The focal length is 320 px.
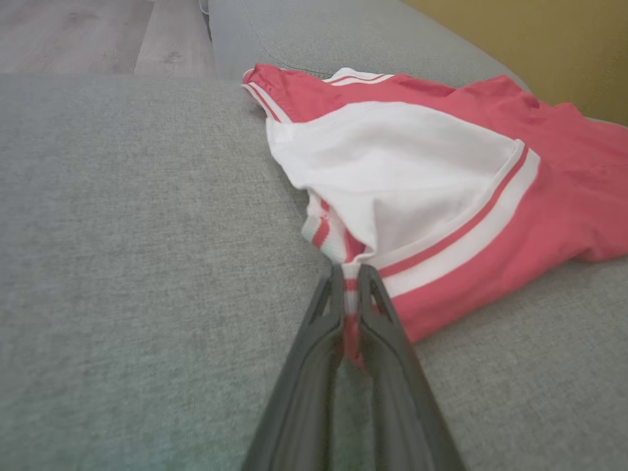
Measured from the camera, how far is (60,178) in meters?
0.140

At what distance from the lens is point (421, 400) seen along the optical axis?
0.195 ft

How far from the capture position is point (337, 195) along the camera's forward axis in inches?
4.90

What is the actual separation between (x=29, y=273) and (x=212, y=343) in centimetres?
6.3

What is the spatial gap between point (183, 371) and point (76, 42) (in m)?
1.566

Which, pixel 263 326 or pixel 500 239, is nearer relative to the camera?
pixel 263 326

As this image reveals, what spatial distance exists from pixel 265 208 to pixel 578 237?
148 mm

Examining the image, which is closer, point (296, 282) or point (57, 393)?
point (57, 393)

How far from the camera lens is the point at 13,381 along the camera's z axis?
0.276ft

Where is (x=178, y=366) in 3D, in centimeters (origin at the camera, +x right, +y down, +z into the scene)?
(-3.8, 3.7, 9.1)

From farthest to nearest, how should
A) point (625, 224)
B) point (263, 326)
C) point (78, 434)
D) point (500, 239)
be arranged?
point (625, 224), point (500, 239), point (263, 326), point (78, 434)

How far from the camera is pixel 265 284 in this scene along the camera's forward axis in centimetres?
11.4

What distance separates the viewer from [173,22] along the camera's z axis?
155.5 cm

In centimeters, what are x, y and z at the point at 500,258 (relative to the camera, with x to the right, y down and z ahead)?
(7.6, 0.9, 12.2)

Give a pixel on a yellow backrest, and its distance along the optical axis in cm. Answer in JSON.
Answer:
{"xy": [585, 46], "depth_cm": 53.7}

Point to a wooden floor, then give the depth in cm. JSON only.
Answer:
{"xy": [61, 33], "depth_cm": 125.4}

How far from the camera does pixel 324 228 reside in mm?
120

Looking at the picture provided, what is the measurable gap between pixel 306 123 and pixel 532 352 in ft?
0.490

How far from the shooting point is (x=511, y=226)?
0.136 metres
